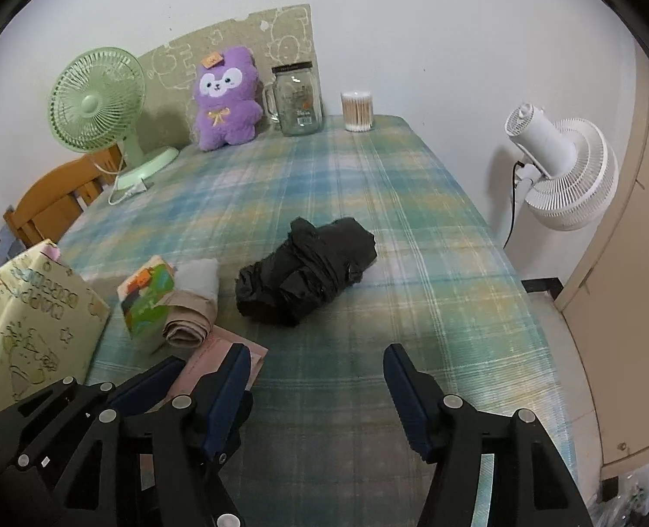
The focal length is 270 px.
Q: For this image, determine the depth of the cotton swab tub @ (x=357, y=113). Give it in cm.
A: 41.6 cm
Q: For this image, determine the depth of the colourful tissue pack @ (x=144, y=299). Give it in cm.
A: 16.6 cm
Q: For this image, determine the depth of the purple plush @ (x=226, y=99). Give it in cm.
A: 40.7 cm
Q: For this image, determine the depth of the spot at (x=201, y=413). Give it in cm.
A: 6.4 cm
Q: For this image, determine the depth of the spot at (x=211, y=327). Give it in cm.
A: 13.9 cm
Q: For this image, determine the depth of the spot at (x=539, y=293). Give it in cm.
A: 95.9 cm
